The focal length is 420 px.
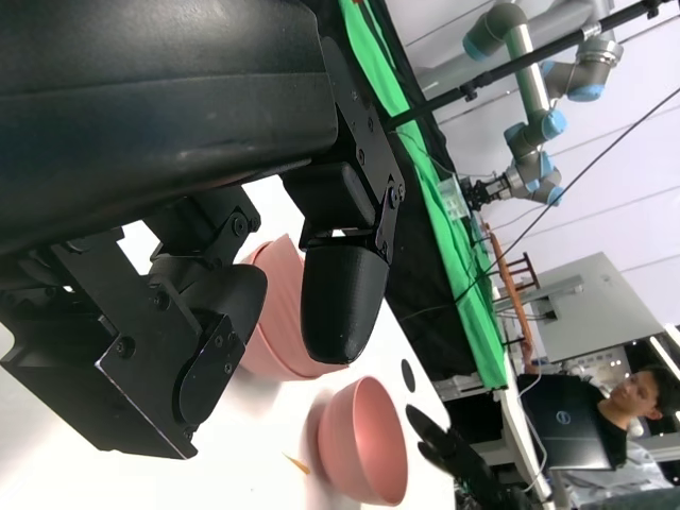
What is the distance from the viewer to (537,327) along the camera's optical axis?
65.37 inches

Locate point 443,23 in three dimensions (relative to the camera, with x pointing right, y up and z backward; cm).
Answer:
(44.0, 104.2, -188.5)

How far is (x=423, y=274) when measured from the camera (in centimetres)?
110.8

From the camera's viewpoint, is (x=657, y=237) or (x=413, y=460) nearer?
(x=413, y=460)

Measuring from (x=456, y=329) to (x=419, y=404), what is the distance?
0.498 metres

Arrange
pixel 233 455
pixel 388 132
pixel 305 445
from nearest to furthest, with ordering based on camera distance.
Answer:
pixel 233 455, pixel 305 445, pixel 388 132

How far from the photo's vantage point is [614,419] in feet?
5.066

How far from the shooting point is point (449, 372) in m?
1.238

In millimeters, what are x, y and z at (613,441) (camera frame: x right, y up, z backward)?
(973, -679, -1515)

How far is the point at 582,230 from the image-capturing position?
2.093 m

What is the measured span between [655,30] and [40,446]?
90.47 inches

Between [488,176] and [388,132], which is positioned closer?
[388,132]

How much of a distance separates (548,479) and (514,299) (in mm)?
771

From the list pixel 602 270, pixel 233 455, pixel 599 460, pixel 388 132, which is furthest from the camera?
pixel 602 270

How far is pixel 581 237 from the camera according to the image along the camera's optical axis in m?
2.109

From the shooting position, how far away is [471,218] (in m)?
1.580

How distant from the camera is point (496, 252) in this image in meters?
1.376

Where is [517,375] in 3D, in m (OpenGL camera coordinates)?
(0.695, -0.489, -1.695)

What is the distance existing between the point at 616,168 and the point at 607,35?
0.642 metres

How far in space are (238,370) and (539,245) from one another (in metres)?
2.132

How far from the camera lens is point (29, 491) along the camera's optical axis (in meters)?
0.185

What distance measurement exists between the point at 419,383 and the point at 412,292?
0.406 m
